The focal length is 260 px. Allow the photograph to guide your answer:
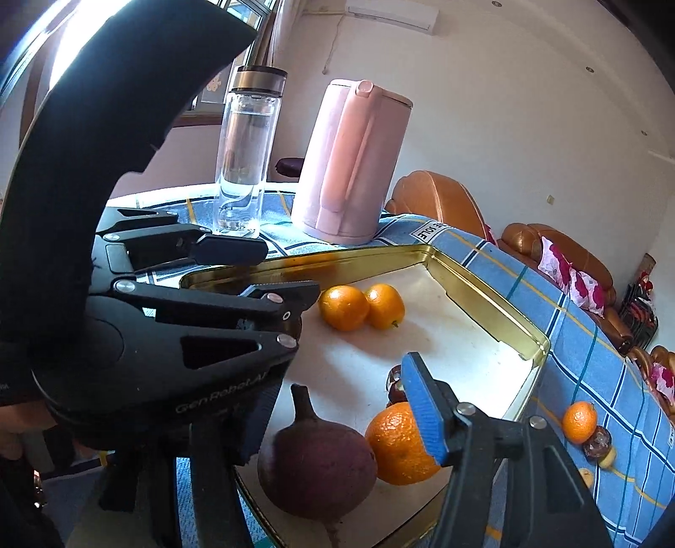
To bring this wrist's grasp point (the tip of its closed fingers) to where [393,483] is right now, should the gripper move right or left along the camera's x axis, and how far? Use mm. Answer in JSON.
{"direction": "right", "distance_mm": 26}

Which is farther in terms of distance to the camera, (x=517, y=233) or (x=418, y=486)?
(x=517, y=233)

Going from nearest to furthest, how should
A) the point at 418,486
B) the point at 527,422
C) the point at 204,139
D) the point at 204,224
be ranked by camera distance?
the point at 527,422 < the point at 418,486 < the point at 204,224 < the point at 204,139

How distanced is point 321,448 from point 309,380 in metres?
0.081

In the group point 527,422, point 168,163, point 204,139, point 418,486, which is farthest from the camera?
point 204,139

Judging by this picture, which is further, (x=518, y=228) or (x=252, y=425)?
(x=518, y=228)

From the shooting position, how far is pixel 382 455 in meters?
0.105

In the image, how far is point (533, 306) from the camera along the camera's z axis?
280 millimetres

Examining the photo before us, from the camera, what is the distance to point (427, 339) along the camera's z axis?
23.2 cm

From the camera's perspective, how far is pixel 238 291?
0.189 m

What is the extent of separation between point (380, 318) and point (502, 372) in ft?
0.471

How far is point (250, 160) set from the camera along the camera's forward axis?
0.254m

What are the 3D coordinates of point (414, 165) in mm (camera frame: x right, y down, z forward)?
(681, -1143, 2114)

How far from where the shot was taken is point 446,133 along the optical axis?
189.4 centimetres

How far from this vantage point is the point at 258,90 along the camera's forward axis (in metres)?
0.205

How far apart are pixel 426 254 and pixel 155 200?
1.291ft

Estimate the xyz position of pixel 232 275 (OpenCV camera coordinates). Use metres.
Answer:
(-0.079, -0.010, 0.179)

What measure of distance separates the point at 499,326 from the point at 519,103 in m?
2.686

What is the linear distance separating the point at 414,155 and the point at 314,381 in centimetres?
239.5

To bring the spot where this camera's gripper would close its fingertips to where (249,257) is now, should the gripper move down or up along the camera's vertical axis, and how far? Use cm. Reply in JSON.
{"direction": "up", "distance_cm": 5.7}

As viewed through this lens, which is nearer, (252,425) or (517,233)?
(252,425)

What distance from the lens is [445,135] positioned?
6.252ft

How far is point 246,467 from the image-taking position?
0.108 meters

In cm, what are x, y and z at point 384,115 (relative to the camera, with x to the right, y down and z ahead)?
(5.3, -21.3, 26.1)

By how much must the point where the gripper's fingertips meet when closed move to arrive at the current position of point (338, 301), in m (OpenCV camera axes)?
(-0.003, -0.028, 0.070)

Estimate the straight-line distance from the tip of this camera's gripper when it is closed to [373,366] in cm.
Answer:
7.0

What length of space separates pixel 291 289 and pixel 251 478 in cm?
10.4
